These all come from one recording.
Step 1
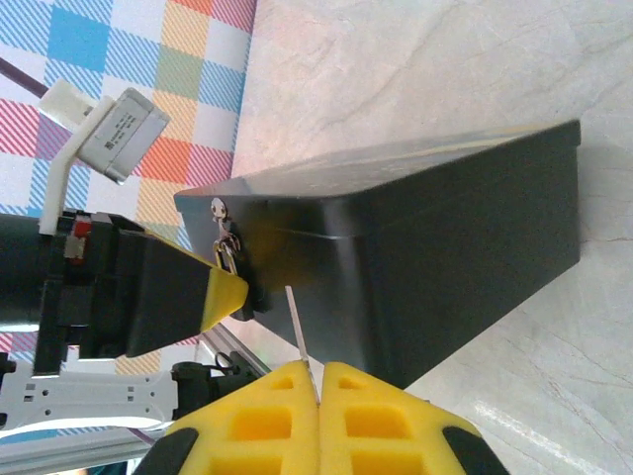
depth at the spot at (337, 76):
49.9 centimetres
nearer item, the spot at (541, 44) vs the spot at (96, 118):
the spot at (96, 118)
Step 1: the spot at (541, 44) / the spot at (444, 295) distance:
22.5 centimetres
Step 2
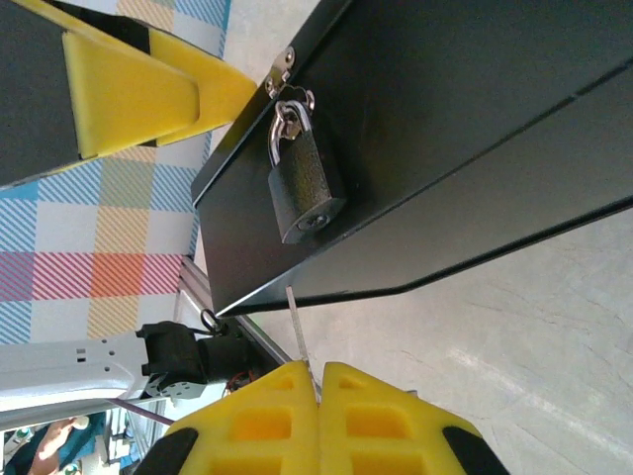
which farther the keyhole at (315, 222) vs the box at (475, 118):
the keyhole
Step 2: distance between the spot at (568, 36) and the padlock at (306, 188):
8.0 centimetres
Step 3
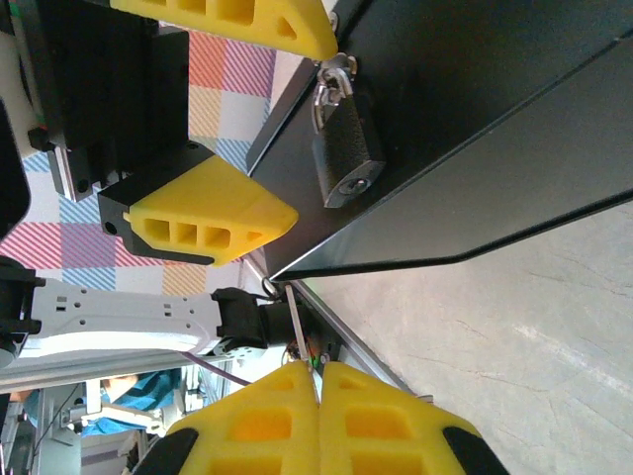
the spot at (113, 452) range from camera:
347.8 centimetres
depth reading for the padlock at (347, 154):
13.7 centimetres
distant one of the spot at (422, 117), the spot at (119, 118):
the spot at (119, 118)
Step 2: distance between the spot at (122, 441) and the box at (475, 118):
137.3 centimetres
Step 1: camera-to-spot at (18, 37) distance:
64.2 centimetres
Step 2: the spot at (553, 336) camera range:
23.8 centimetres
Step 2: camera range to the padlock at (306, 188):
13.3 centimetres
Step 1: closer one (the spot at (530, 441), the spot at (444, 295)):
the spot at (444, 295)
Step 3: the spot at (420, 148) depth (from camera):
12.2 centimetres
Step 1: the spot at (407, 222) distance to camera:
14.8 centimetres
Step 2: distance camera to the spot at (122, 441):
115.2 centimetres
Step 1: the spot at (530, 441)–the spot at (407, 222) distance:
20.7 centimetres
